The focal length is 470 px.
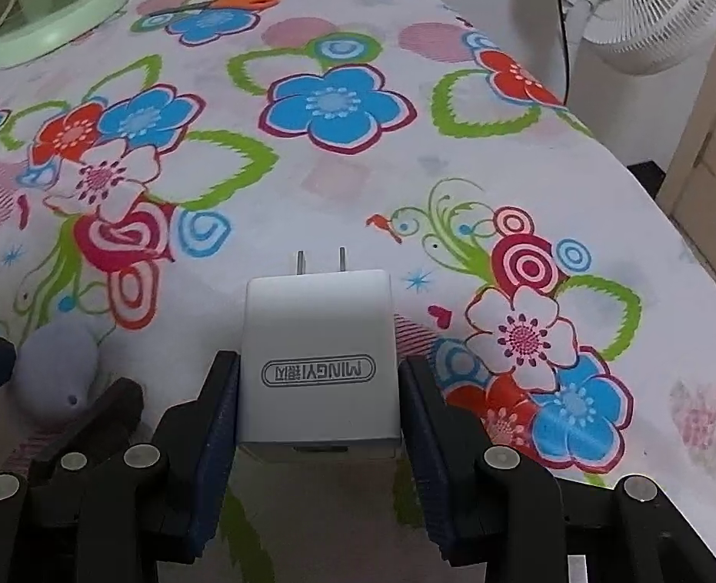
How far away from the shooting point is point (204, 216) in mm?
193

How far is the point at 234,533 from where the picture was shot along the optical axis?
0.122 metres

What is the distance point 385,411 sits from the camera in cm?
10.7

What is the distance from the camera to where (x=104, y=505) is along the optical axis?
6.2 centimetres

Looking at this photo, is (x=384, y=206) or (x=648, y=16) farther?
(x=648, y=16)

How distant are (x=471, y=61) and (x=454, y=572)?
0.266 m

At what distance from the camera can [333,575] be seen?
0.116 m

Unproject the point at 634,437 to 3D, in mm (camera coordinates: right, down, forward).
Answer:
(91, 50, 132)

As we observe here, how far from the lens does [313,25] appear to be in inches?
11.73

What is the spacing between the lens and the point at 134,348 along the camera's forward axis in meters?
0.158

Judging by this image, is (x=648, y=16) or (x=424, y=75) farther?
(x=648, y=16)

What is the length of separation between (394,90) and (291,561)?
0.748ft

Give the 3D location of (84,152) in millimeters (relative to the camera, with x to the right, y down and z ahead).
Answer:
(-154, -76, 227)

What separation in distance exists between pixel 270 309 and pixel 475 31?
0.888 ft

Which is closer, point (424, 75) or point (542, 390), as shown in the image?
point (542, 390)

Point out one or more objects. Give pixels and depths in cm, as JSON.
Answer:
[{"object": "white charger", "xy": [320, 363], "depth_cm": 11.3}, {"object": "flowered desk", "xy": [325, 104], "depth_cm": 23.7}]

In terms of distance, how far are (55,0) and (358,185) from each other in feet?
1.512

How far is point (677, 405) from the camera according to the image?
0.136 meters
